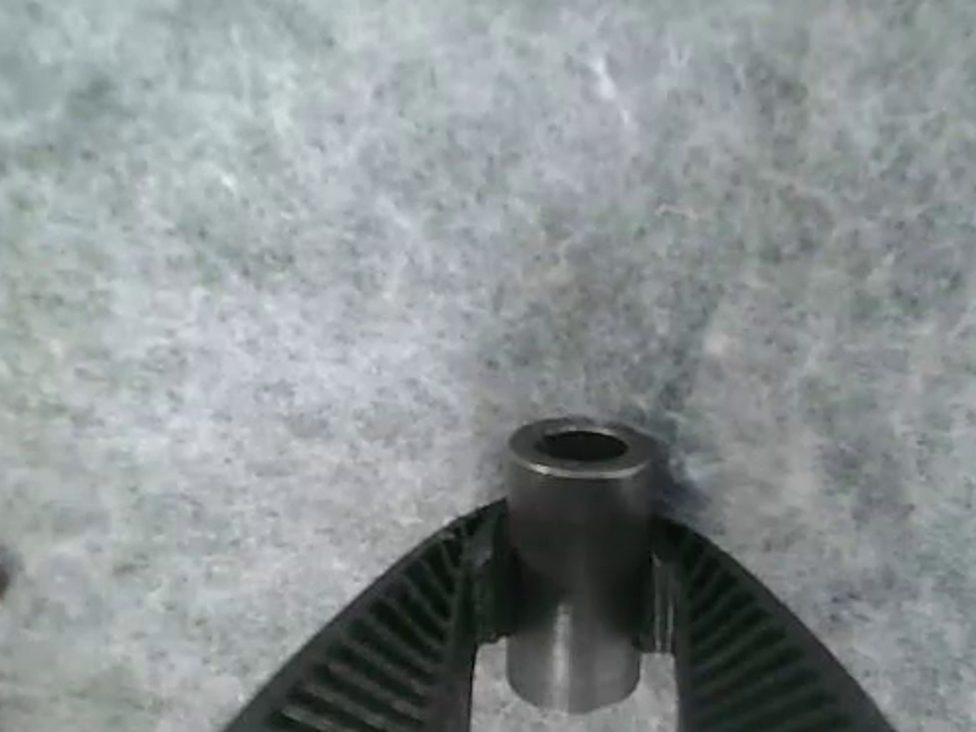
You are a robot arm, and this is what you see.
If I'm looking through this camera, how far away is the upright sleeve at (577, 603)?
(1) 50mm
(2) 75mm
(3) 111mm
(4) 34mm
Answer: 3
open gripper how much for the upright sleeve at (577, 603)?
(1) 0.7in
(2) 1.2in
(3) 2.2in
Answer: 1
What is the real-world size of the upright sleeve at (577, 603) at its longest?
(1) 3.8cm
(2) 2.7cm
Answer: 1
